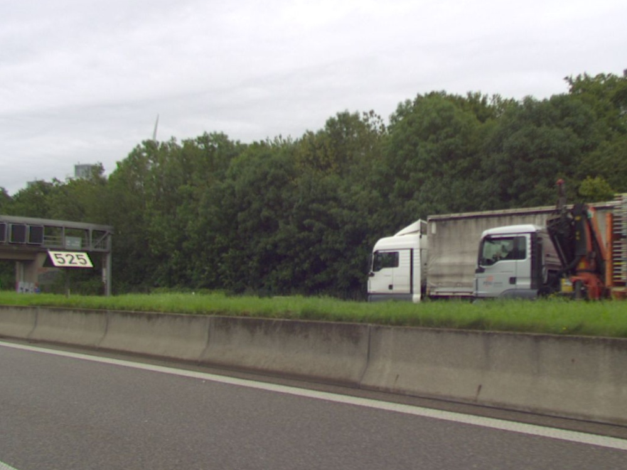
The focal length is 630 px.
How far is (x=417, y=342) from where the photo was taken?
7.61 metres

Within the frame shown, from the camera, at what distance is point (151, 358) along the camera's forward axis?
37.4ft

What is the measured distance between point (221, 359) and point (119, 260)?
6593 centimetres

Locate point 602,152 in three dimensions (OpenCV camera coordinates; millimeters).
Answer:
(18221, -5081, 39067)

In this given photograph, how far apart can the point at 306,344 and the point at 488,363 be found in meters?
2.87

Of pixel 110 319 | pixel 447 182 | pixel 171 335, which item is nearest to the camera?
pixel 171 335

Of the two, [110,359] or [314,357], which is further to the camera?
[110,359]

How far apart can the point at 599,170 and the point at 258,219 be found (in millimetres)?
29676

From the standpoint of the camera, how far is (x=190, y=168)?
67.9 m

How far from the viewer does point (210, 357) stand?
1028cm

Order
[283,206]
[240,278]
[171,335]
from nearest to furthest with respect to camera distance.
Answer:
[171,335] < [283,206] < [240,278]

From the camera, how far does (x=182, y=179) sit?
227 ft

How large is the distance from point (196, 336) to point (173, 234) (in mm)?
55917

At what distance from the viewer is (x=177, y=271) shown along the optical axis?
211 ft

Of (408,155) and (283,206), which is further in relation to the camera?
(283,206)

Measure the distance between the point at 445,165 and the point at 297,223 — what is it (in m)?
12.8

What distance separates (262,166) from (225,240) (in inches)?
318

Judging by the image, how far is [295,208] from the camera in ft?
174

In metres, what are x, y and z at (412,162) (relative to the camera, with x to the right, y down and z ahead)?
(7.01, -4.93, 44.40)

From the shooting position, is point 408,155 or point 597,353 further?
point 408,155

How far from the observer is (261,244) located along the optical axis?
5363 cm

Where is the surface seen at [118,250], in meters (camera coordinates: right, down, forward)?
(-21.43, 1.63, 70.02)

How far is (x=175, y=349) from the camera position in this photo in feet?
36.4
